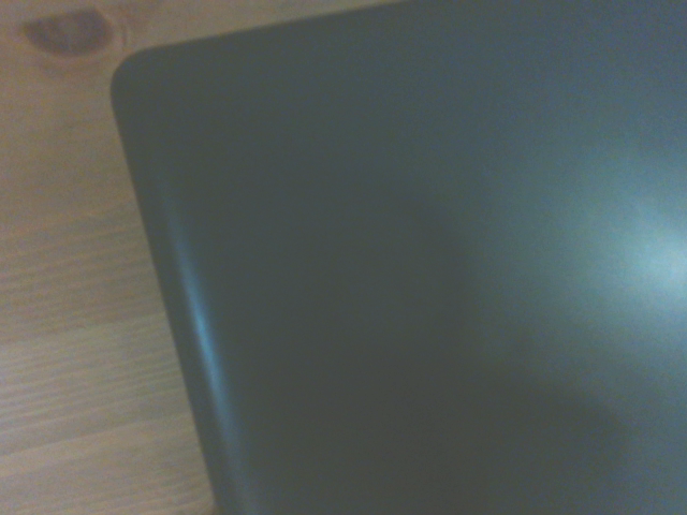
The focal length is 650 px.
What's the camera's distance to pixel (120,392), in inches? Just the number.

7.6

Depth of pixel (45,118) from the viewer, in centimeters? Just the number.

18.9

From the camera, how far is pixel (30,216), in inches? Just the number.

7.5

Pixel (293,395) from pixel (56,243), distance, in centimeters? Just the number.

8.4

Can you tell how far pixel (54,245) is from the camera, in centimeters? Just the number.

19.2

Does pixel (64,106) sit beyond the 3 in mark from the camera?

yes

